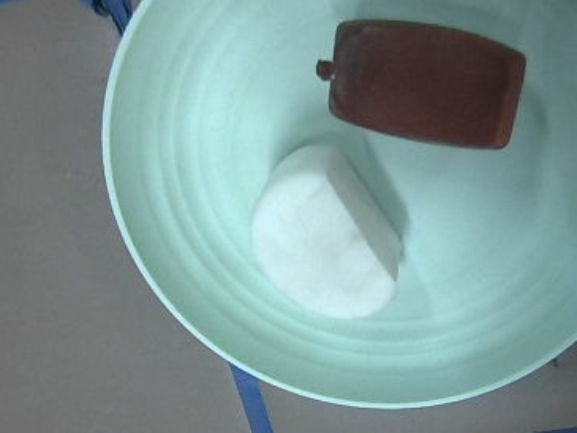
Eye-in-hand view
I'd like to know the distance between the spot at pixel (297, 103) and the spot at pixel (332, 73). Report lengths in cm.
4.1
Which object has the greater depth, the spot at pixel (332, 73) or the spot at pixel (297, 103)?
spot at pixel (297, 103)
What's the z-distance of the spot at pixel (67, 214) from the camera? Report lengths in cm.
31.6
